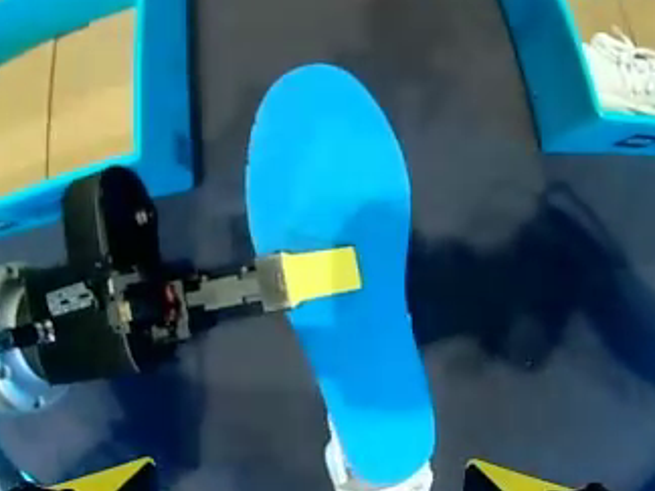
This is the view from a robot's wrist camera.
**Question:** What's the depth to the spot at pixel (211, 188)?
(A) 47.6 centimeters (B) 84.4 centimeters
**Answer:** (A) 47.6 centimeters

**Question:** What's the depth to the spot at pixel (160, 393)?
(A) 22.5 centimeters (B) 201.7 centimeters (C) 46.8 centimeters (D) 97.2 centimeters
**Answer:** (C) 46.8 centimeters

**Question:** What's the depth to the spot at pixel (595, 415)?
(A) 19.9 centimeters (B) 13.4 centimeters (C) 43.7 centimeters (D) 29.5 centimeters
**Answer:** (C) 43.7 centimeters

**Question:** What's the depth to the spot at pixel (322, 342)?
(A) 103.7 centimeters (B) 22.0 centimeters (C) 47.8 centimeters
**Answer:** (B) 22.0 centimeters

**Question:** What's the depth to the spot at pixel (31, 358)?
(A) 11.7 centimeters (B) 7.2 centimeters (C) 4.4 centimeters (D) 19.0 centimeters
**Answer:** (D) 19.0 centimeters

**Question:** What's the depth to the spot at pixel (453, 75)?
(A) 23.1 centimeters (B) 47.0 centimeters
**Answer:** (B) 47.0 centimeters

